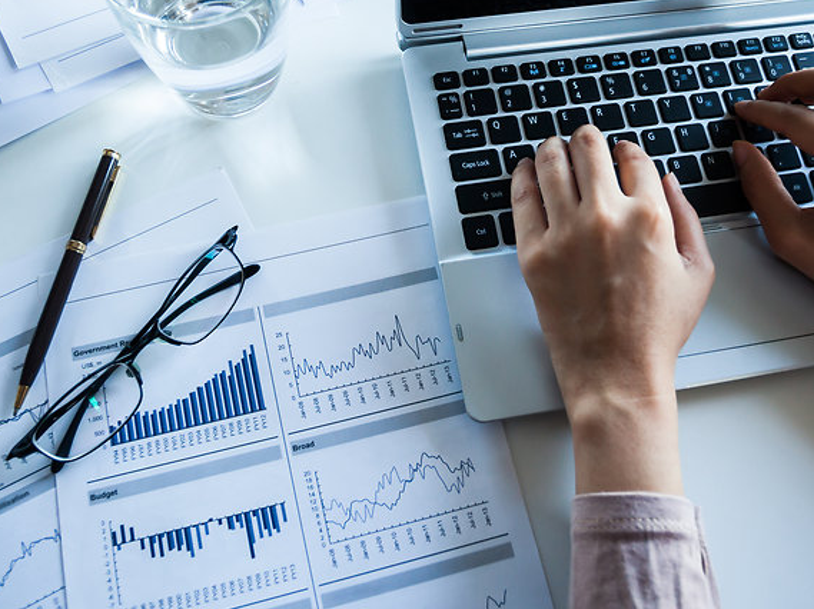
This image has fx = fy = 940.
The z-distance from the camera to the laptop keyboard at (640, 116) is 46.2 centimetres.
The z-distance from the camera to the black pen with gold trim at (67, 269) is 43.1 centimetres.
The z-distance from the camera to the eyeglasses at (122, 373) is 42.5 centimetres.
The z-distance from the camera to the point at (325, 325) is 43.5 centimetres.
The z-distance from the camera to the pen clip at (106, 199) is 44.9 centimetres.
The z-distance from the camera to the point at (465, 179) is 44.3 centimetres.
